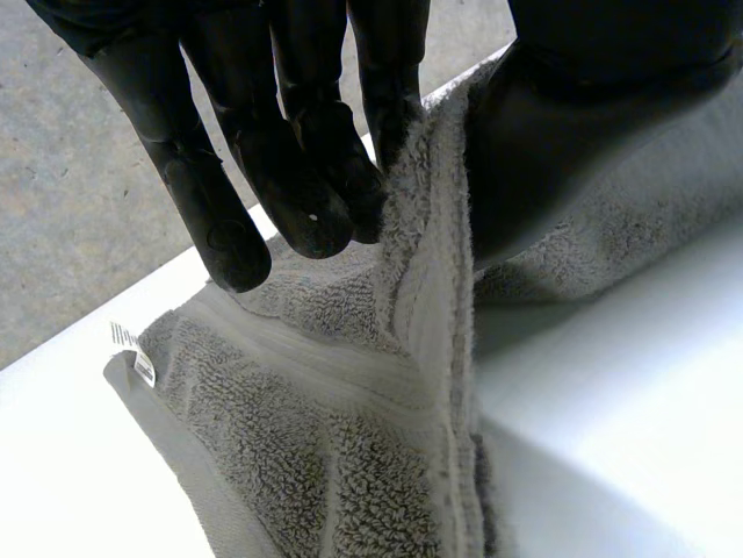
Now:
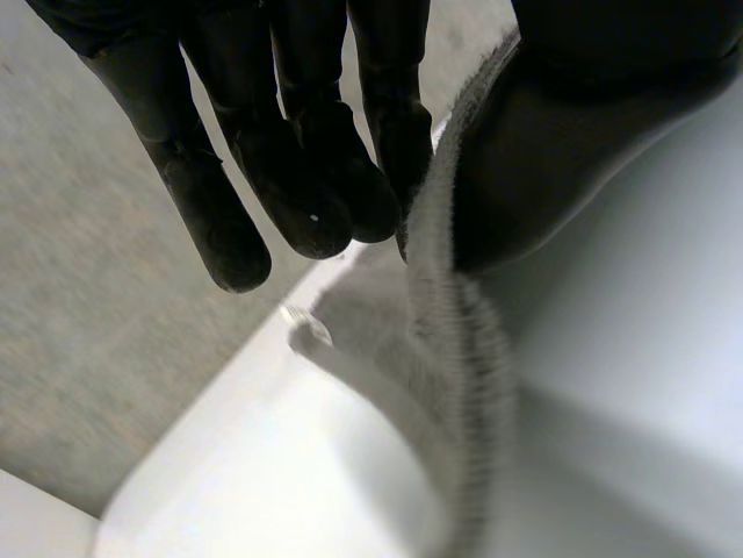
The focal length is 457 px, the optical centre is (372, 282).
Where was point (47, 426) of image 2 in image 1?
out of view
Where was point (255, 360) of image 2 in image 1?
[108, 320]
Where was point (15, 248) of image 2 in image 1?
out of view
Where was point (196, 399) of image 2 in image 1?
[38, 346]
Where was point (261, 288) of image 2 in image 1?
[136, 252]
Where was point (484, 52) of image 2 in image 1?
hidden
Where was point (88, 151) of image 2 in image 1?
out of view
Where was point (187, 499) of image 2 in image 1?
out of view
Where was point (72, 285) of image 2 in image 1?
out of view
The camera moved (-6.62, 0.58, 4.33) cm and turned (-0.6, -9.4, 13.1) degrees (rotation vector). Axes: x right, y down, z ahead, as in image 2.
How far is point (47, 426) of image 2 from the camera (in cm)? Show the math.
Same point in image 1: out of view, so can't triangulate
Depth ≈ 50.4 cm
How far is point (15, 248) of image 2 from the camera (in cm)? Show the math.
Same point in image 1: out of view, so can't triangulate
Depth ≈ 47.6 cm
